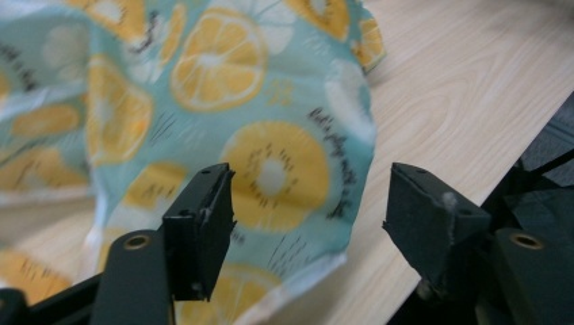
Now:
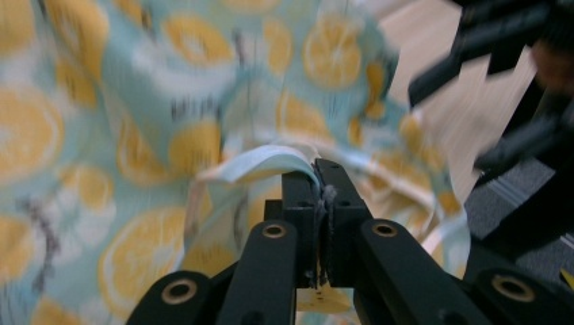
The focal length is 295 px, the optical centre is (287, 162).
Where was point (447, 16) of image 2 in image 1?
out of view
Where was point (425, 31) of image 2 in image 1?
out of view
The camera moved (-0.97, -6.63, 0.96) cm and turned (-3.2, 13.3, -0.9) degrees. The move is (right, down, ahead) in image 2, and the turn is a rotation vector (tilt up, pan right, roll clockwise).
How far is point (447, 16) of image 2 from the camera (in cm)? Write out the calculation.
Same point in image 1: out of view, so can't triangulate
Depth ≈ 44.8 cm
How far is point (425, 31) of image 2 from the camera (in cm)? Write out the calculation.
Same point in image 1: out of view, so can't triangulate
Depth ≈ 40.2 cm
